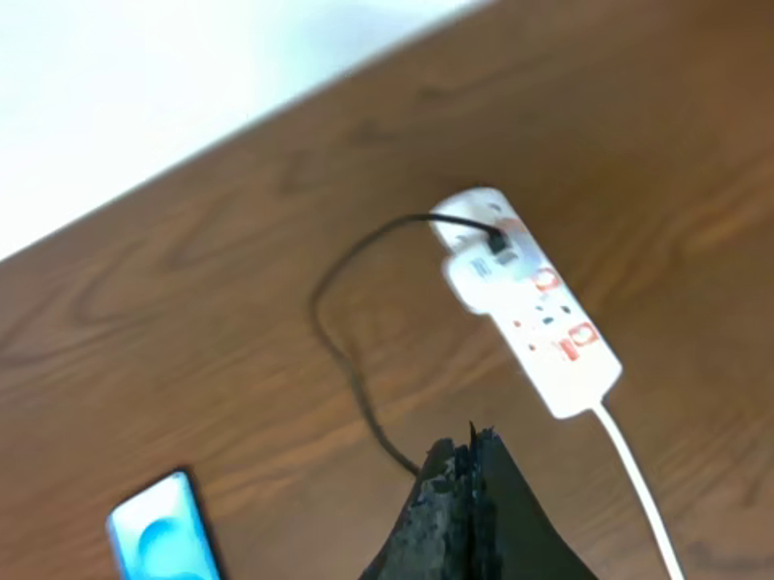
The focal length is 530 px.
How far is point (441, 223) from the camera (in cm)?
45.7
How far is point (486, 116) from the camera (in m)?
0.517
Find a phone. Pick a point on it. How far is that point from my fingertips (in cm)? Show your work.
Where the fingertips would meet: pixel (448, 479), depth ≈ 9.5 cm
Phone: pixel (162, 545), depth ≈ 42.2 cm
Forward = object depth - fingertip depth = 42.2 - 9.5 = 32.7 cm
Right of the fingertips ≈ -23.4 cm
Down from the fingertips ≈ 17.5 cm
Straight-line distance = sqrt(forward^2 + right^2 + down^2) = sqrt(32.7^2 + (-23.4)^2 + 17.5^2) = 43.9 cm
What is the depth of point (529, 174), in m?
0.490
